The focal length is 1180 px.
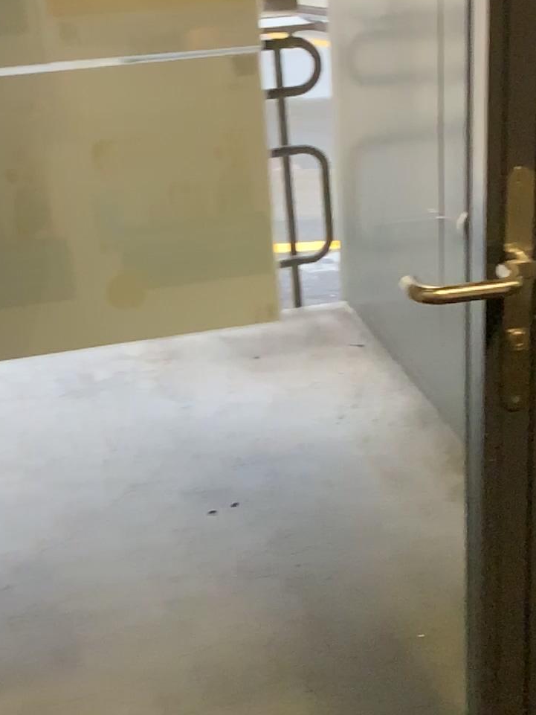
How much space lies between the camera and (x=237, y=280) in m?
1.30

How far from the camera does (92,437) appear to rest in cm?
322

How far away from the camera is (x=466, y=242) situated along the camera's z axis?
1.77 m

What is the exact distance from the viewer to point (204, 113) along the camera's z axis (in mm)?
1224

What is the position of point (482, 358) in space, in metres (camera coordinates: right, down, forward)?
(0.25, 0.00, 1.34)

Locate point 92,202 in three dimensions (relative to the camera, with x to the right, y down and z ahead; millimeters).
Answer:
(-182, -161, 1239)

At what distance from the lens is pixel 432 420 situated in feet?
10.4

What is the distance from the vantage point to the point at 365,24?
301cm

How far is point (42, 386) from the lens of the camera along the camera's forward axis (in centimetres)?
351

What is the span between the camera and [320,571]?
2.61 meters

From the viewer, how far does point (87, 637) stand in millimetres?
2457

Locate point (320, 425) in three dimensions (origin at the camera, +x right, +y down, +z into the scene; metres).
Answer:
(0.14, 0.19, 3.21)
